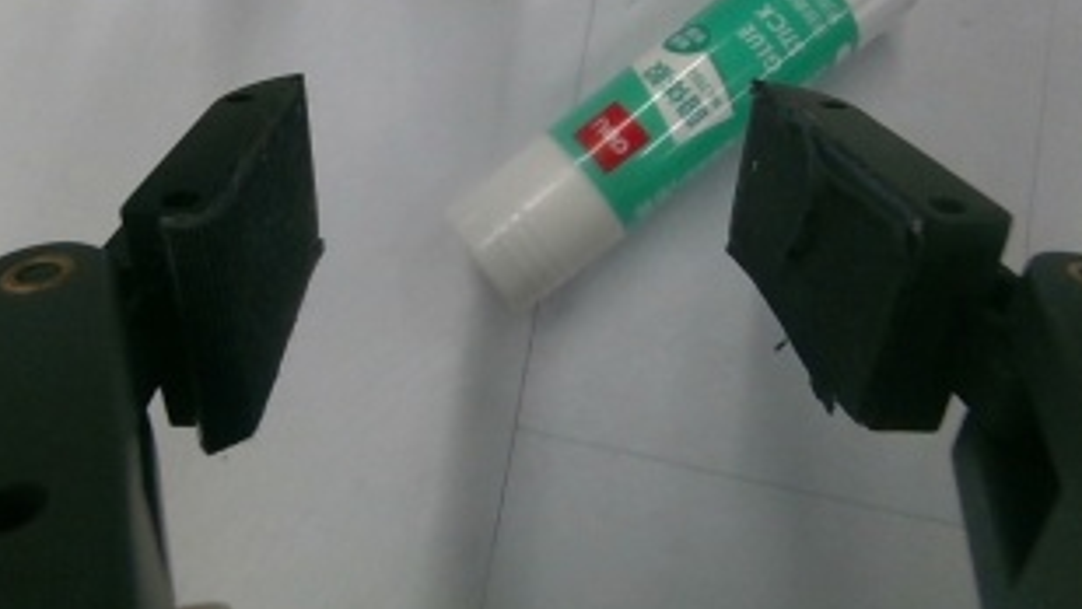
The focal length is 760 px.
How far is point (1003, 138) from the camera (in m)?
0.15
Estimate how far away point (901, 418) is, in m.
0.08
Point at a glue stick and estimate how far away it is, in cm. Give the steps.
Position in the image: (681, 106)
Endpoints: (646, 53), (723, 149)
Size in pixels = sqrt((723 - 646)^2 + (149 - 53)^2) = 123 px
Real size: about 2.3 cm
Distance from the camera = focal length * real size / size in pixels = 760 * 2.3 / 123 = 14.2 cm
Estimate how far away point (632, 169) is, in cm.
13.8
